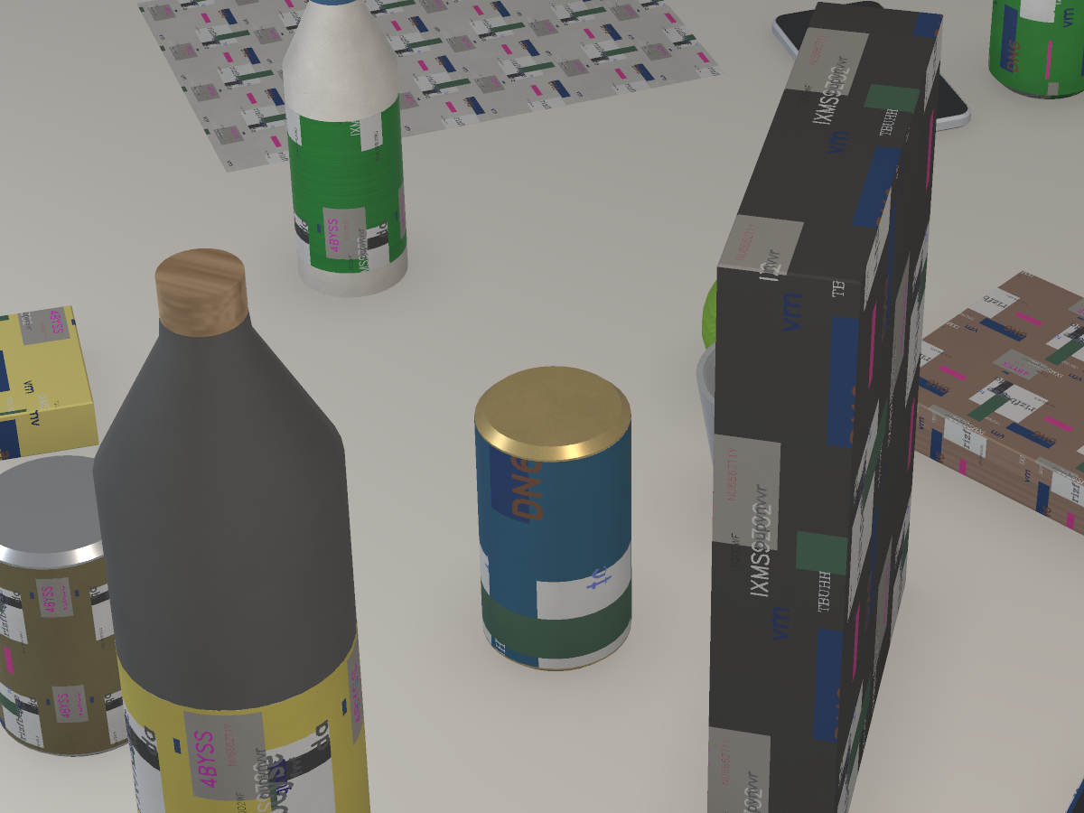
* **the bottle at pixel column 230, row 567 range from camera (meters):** 1.026
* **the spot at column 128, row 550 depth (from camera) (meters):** 1.035
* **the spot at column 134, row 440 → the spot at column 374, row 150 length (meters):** 0.507
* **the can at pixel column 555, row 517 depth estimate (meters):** 1.258
